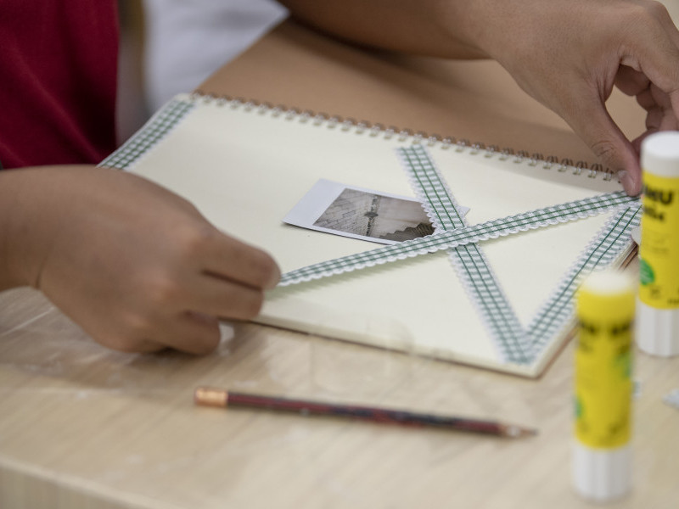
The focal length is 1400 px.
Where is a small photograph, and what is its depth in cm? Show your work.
Position in the image: (360, 213)
Edges: (295, 206), (429, 223)
Apparent size = √((429 − 295)² + (223 − 206)²) = 135 px
Real size ≈ 7.1 cm
Depth = focal length × real size / apparent size = 1400 × 7.1 / 135 = 73.6 cm
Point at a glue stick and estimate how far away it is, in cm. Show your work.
Position in the image: (603, 387)
Edges: (601, 500), (606, 271)
Apparent size = √((606 − 601)² + (500 − 271)²) = 229 px
Real size ≈ 8.8 cm
Depth = focal length × real size / apparent size = 1400 × 8.8 / 229 = 53.8 cm
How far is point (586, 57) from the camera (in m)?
0.769
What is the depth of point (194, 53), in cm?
94.3
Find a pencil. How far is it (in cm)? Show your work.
Position in the image: (354, 412)
Edges: (193, 394), (535, 433)
Apparent size = √((535 − 193)² + (433 − 394)²) = 344 px
Real size ≈ 14.8 cm
Depth = focal length × real size / apparent size = 1400 × 14.8 / 344 = 60.2 cm
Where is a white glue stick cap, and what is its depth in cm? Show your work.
Position in the image: (601, 472)
Edges: (572, 466), (631, 478)
Apparent size = √((631 − 572)² + (478 − 466)²) = 60 px
Real size ≈ 2.4 cm
Depth = focal length × real size / apparent size = 1400 × 2.4 / 60 = 56.0 cm
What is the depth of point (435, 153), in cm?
79.5
